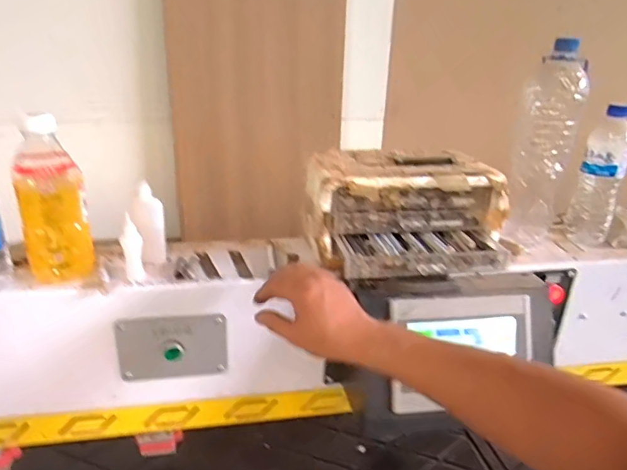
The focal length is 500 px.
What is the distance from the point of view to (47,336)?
65.5 cm

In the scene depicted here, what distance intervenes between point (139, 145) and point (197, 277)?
4.112ft

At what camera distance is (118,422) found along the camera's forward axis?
72.1 centimetres

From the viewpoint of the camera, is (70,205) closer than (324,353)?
No

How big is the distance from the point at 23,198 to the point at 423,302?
0.528 metres

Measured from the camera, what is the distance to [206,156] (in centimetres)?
174.2

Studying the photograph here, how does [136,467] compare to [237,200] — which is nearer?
[136,467]

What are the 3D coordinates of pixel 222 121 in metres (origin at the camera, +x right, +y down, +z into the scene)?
(-0.312, -0.387, 1.712)

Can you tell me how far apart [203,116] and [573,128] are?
4.032 feet

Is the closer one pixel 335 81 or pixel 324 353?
pixel 324 353

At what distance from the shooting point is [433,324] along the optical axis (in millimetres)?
684

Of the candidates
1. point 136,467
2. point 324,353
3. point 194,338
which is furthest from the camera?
point 136,467

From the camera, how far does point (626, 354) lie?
87.4 centimetres

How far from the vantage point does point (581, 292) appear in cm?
79.9

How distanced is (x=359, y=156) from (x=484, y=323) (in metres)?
0.305

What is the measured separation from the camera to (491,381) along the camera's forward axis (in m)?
0.434

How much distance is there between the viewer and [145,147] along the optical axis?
177.4 cm

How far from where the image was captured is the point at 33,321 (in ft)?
2.099

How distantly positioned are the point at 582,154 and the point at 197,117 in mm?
1235

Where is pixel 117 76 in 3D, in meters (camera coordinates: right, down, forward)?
(-0.666, -0.535, 1.693)

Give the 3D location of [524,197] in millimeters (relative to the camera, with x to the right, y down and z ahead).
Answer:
(342, -60, 836)

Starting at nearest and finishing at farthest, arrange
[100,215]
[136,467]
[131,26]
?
[136,467] < [131,26] < [100,215]

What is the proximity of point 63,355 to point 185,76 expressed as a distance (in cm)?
120.4
